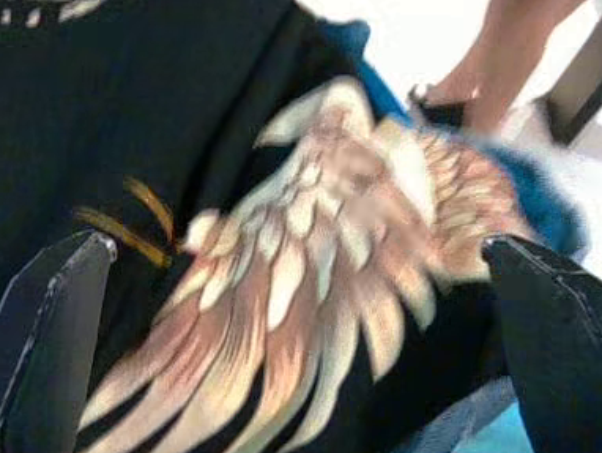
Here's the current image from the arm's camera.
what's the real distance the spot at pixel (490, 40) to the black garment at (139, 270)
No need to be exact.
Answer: The distance from the spot at pixel (490, 40) to the black garment at (139, 270) is 91 cm.
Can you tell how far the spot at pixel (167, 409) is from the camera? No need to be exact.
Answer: As far as I can tell, the spot at pixel (167, 409) is 12 cm from the camera.
